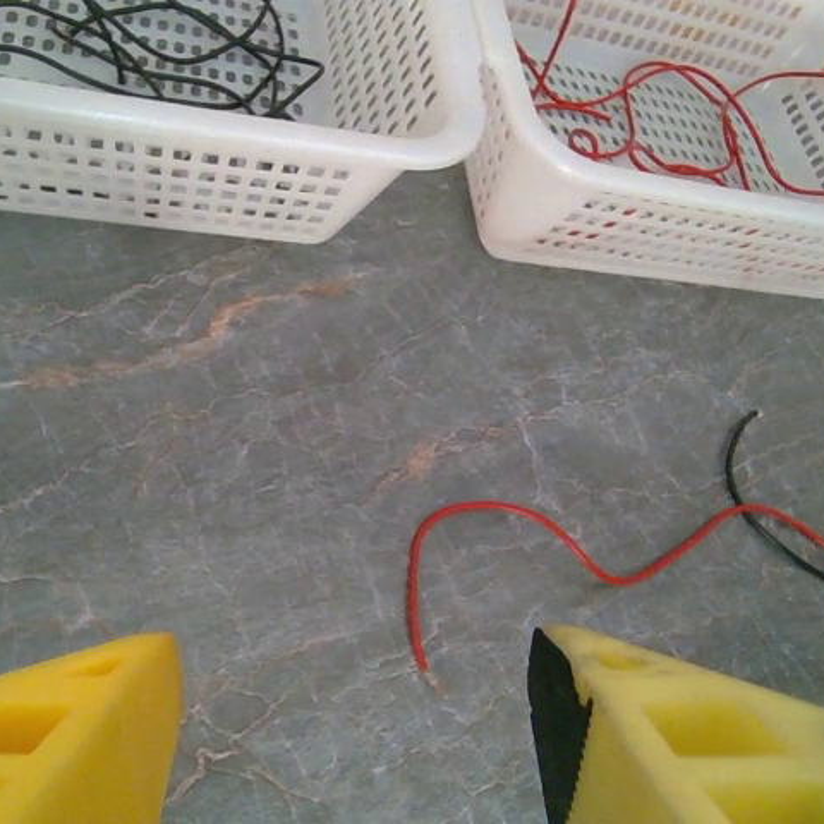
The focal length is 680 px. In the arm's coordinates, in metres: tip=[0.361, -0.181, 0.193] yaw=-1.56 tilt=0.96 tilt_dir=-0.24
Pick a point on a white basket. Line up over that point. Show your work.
White basket: at (551, 206)
Where the gripper would land: (199, 717)
Error right in the image ≈ 0.132 m
Error up in the image ≈ 0.212 m
Image right, in the arm's axes = (cos(yaw), sin(yaw)) = (cos(-1.56), sin(-1.56)) = (0.011, -1.000)
Image up, in the arm's axes = (-sin(yaw), cos(yaw)) = (1.000, 0.011)
Move = error right × image right + error up × image up = 0.132 × (0.011, -1.000) + 0.212 × (1.000, 0.011) = (0.213, -0.130) m
Target = tip + move = (0.361, -0.181) + (0.213, -0.130) = (0.574, -0.311) m
Length of the move = √(0.213² + (-0.130)²) = 0.250 m
Lined up to begin with (within 0.02 m)? 0.250 ≥ 0.02, so no
